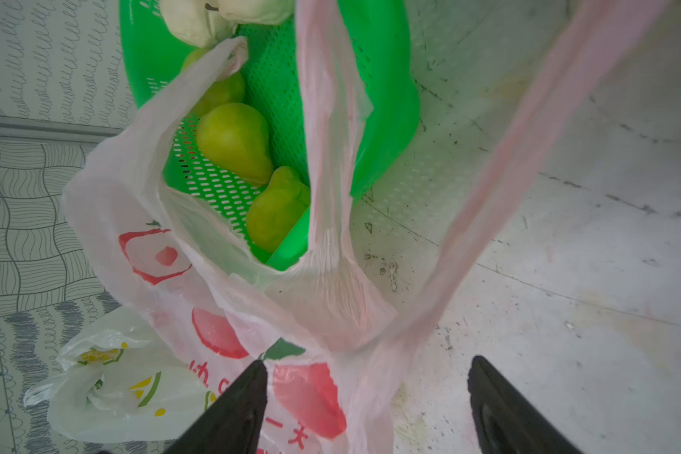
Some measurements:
- Looking at the fingertips, which is closer: the pink bag at column 213, row 333 or the green pear at column 277, row 208?
1: the green pear
2: the pink bag
- 2
